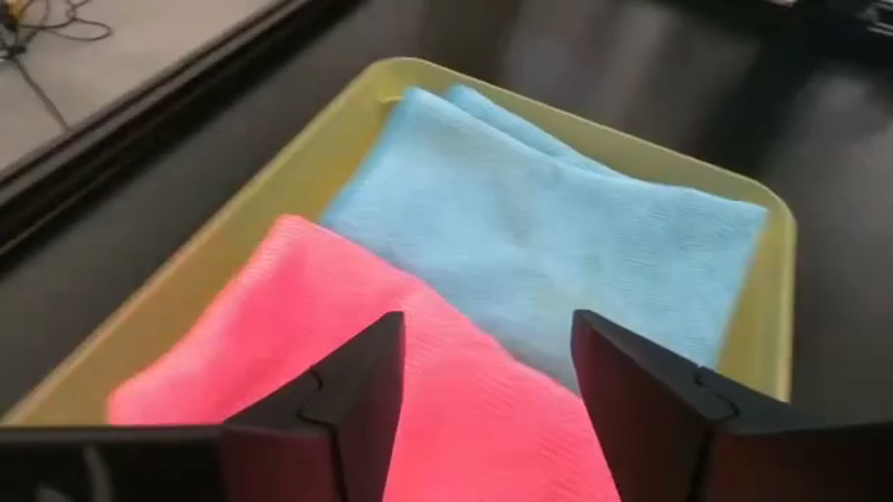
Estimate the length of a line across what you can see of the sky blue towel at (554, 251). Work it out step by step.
Actual size ≈ 14.2 cm
Endpoints: (359, 173), (726, 321)
Size in pixels = √((726 - 359)² + (321 - 173)²) = 396 px
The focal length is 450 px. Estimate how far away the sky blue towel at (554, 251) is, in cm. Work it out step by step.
Depth = focal length × actual size / size in pixels = 450 × 14.2 / 396 = 16.1 cm
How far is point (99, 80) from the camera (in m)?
1.616
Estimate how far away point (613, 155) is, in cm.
19.4
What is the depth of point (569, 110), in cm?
29.7
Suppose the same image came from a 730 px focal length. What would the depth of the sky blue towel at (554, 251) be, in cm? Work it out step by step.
Depth = focal length × actual size / size in pixels = 730 × 14.2 / 396 = 26.2 cm
